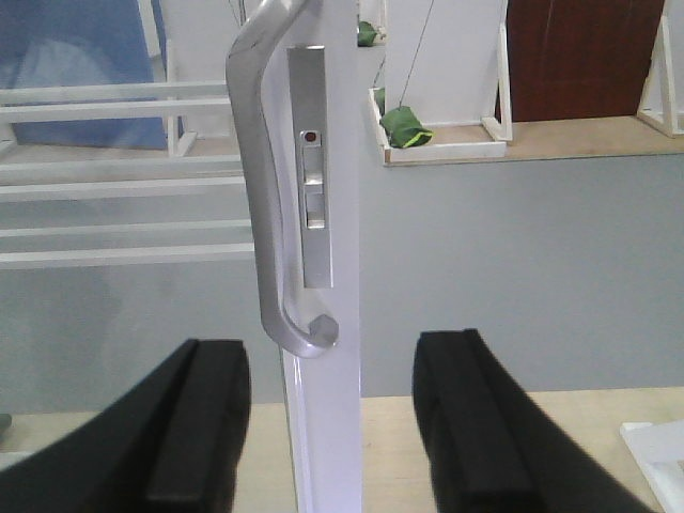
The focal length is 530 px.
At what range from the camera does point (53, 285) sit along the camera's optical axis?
0.53 meters

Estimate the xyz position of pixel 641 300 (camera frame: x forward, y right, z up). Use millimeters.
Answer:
(1842, 1067, -229)

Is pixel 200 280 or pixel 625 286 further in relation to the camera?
pixel 625 286

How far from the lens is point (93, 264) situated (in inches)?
20.28

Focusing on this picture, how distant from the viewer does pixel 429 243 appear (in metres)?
2.27

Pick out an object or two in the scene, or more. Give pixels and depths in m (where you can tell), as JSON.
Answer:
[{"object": "handle", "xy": [264, 181], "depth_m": 0.405}, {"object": "tray", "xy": [438, 143]}, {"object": "stile", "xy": [326, 438], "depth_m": 0.612}, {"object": "lock plate", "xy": [311, 170], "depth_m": 0.441}]

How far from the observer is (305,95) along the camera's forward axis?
40.7 cm

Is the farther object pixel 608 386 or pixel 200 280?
pixel 608 386

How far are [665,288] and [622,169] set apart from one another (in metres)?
1.02

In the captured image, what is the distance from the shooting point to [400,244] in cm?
228.6

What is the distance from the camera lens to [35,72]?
0.43 m

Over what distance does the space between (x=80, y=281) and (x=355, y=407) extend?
320 mm

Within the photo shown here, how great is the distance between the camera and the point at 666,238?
2.17 metres

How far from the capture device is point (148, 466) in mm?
81

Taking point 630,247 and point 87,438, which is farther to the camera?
point 630,247

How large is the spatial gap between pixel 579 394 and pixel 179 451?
1.53 meters

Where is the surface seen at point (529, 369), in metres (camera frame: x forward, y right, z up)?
(1.602, 0.593, -0.406)

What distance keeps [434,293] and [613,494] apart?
192.9 centimetres
